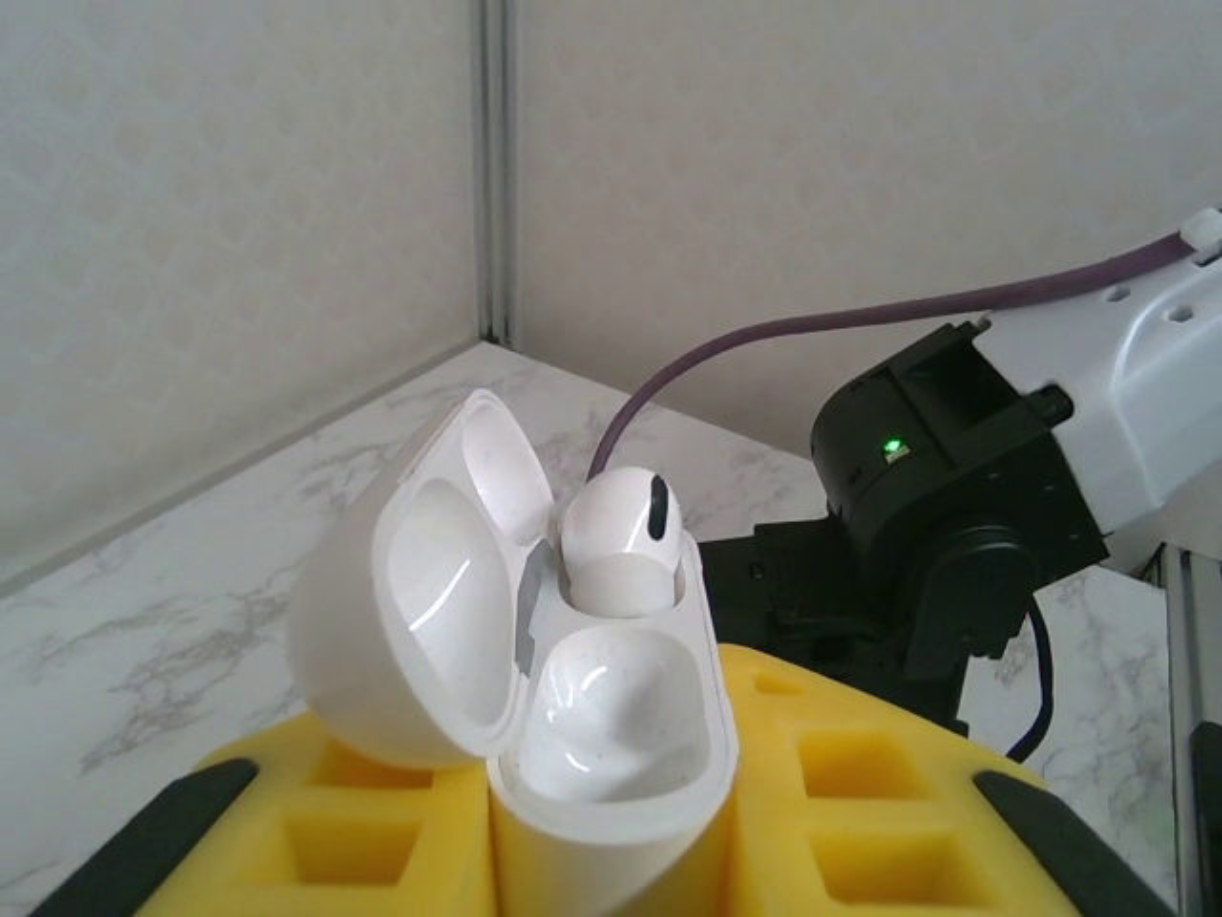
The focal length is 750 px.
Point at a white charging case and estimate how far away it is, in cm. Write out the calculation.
Position in the image: (443, 654)
Opposite edges: (369, 488), (713, 843)
Size in the image = √((713 − 369)² + (843 − 488)²) = 494 px
True size ≈ 4.0 cm
Depth = focal length × true size / size in the image = 750 × 4.0 / 494 = 6.1 cm
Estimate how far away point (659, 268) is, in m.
0.789
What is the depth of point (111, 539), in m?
0.561
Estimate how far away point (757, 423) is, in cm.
80.7
